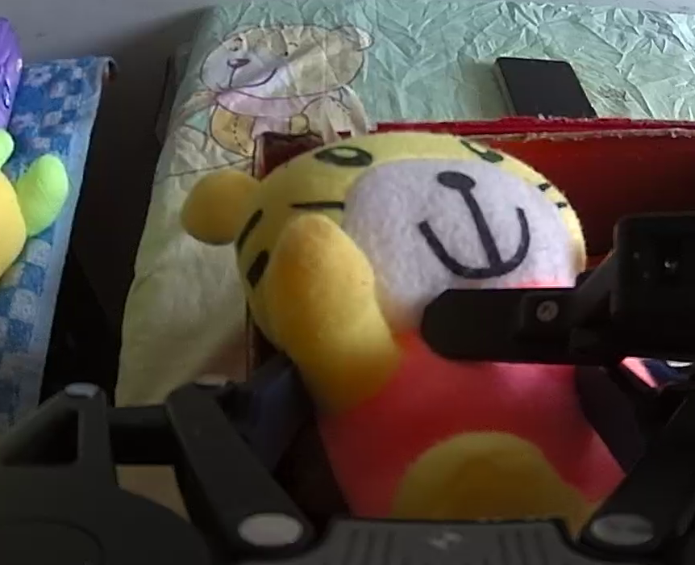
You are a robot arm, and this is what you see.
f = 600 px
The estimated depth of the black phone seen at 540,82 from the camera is 47.1 centimeters.
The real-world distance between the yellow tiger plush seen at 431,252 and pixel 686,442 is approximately 9.0 centimeters.
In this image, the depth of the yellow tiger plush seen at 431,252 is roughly 15.7 centimeters.
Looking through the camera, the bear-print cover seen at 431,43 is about 52.0 centimeters away.
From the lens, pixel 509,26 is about 54.9 centimeters away.
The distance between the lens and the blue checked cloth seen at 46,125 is 45.4 centimeters.
